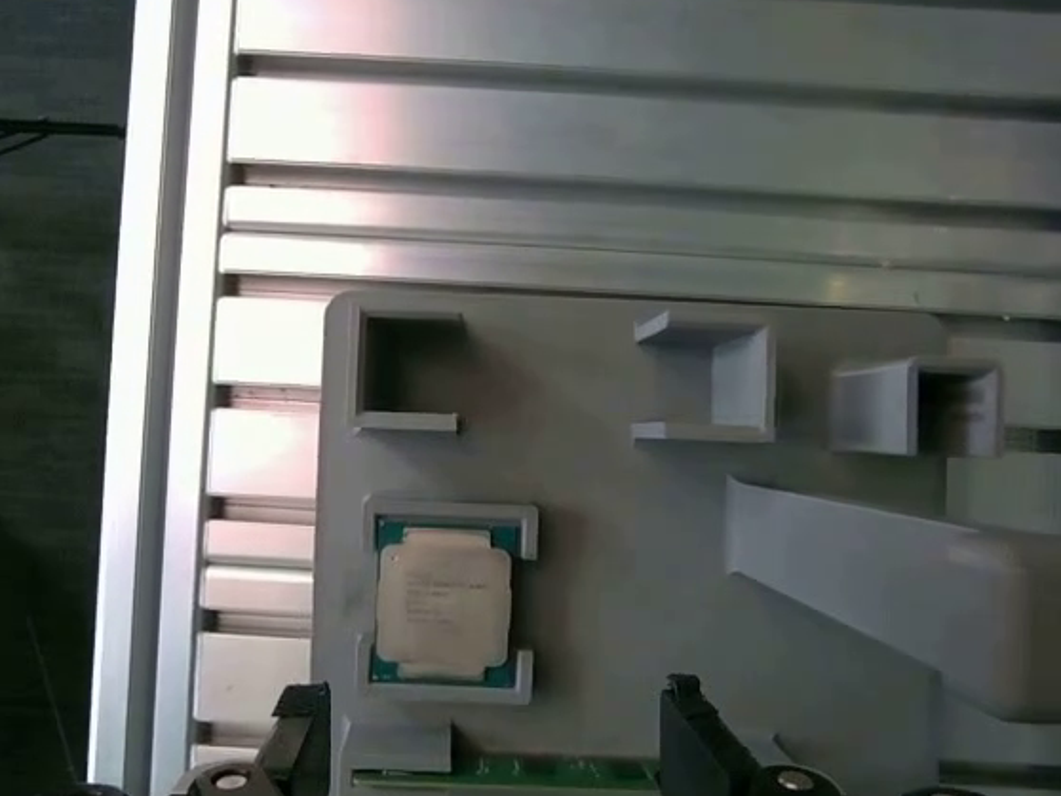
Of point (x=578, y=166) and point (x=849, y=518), point (x=578, y=166) is lower.
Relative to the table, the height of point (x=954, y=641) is 12.9 cm.
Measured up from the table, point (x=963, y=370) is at 4.0 cm.
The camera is 26.3 cm above the table.
